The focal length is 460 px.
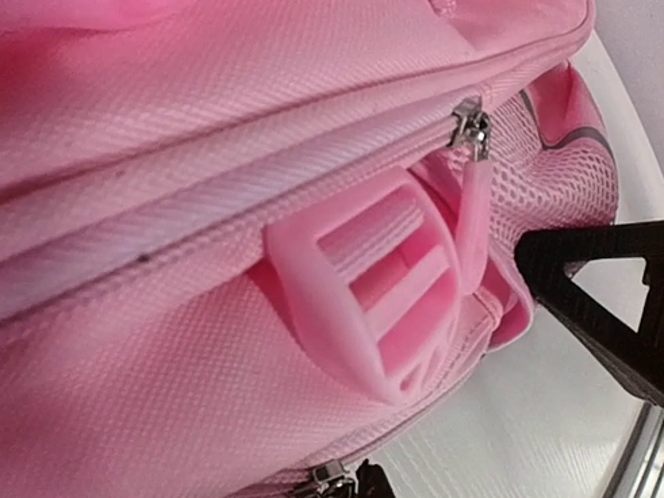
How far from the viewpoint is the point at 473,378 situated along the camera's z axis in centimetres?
18.5

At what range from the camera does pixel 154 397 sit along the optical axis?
66 millimetres

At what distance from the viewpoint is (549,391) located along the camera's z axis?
21.4 cm

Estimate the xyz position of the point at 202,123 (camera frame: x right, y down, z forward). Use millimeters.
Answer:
(-20, -19, 66)

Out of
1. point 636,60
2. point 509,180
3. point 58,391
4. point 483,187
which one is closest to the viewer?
point 58,391

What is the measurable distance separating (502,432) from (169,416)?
168 mm

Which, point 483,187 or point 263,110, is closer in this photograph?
point 263,110

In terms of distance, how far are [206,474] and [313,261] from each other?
0.041 meters

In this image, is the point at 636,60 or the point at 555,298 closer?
the point at 555,298

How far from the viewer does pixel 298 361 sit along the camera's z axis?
0.080 metres

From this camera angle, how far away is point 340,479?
0.280 ft

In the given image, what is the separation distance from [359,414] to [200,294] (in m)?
0.040

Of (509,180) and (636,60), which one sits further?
(636,60)

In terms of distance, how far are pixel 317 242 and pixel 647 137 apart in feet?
1.695

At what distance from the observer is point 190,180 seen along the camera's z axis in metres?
0.065

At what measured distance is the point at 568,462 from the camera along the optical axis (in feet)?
0.696

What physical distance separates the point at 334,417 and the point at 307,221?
3.7cm

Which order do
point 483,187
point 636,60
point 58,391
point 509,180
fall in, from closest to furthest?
point 58,391 → point 483,187 → point 509,180 → point 636,60

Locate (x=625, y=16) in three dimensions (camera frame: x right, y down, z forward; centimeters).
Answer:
(33.4, -26.6, 40.6)

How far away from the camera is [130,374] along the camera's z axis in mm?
65

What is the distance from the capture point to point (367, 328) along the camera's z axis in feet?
0.264

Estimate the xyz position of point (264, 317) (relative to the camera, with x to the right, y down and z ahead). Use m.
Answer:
(-0.012, 0.012, 0.079)
